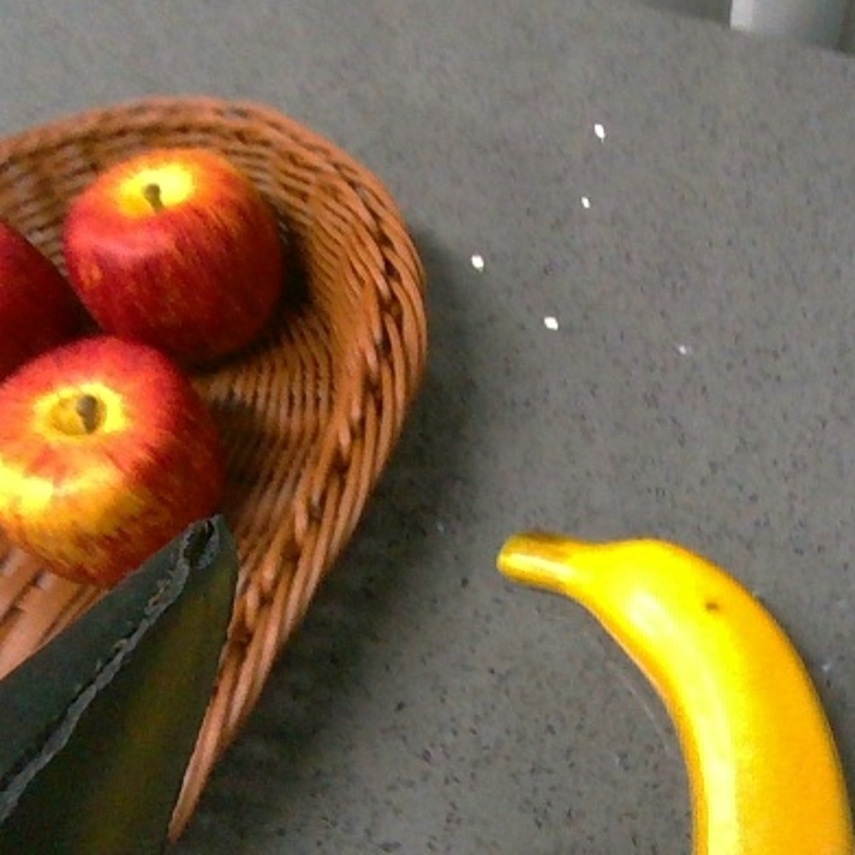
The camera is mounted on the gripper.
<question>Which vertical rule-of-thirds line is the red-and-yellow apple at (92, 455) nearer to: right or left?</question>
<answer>left</answer>
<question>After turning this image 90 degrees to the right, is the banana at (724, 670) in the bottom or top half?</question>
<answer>bottom</answer>
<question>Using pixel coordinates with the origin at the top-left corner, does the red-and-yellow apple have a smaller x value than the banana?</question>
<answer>yes</answer>
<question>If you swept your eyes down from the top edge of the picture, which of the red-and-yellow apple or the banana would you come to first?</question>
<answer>the red-and-yellow apple</answer>
